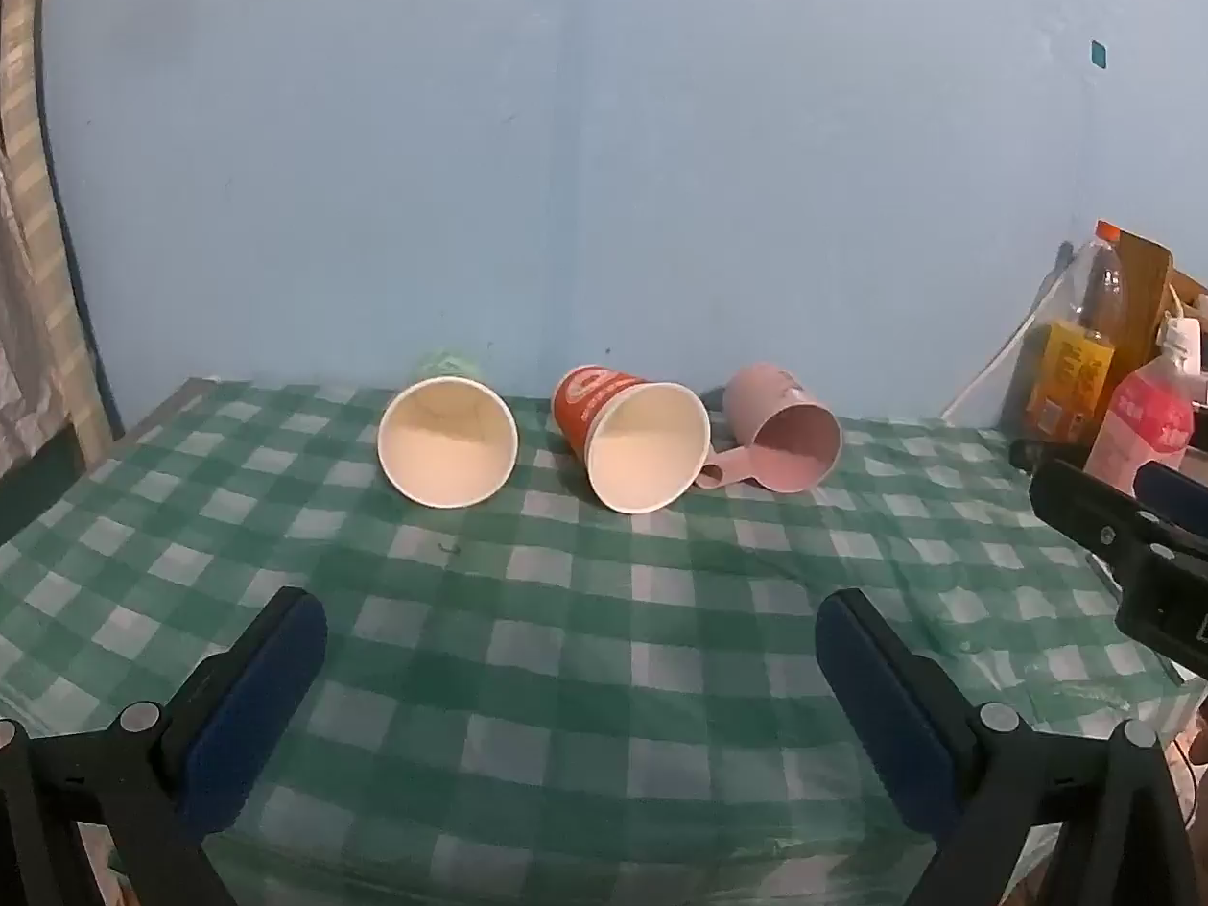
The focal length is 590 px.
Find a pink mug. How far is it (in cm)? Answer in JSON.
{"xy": [787, 432], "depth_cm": 44.7}
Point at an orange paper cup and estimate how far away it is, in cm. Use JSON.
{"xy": [637, 436], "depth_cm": 41.8}
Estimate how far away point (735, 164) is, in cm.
44.7
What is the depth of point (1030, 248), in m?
0.469
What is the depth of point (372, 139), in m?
0.430
